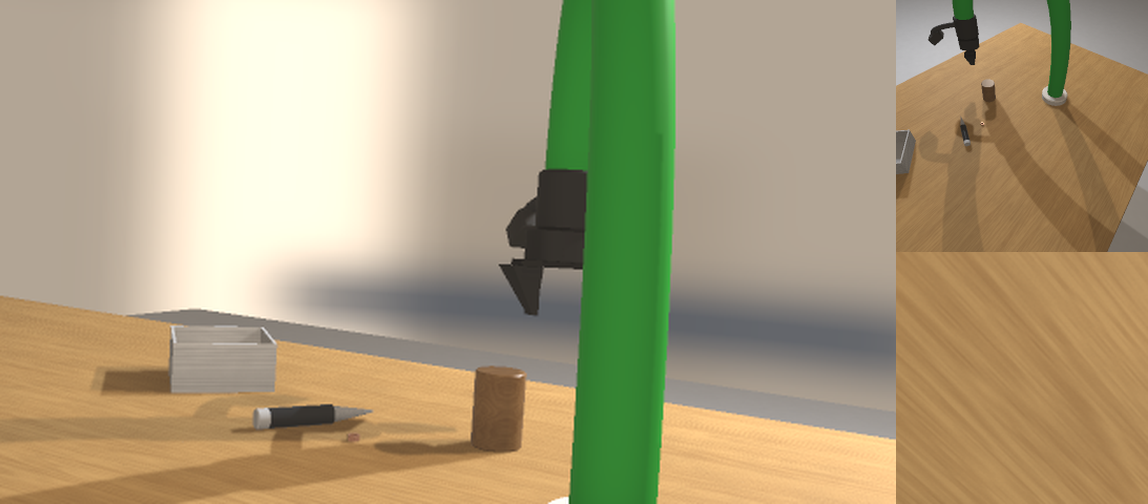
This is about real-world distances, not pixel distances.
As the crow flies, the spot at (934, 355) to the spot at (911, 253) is 1.1 inches.
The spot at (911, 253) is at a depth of 7.2 inches.
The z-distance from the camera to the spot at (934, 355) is 7.8 inches.
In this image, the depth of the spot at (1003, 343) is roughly 7.8 inches.
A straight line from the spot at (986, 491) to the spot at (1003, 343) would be 2.0 inches long.
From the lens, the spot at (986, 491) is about 8.9 inches away.
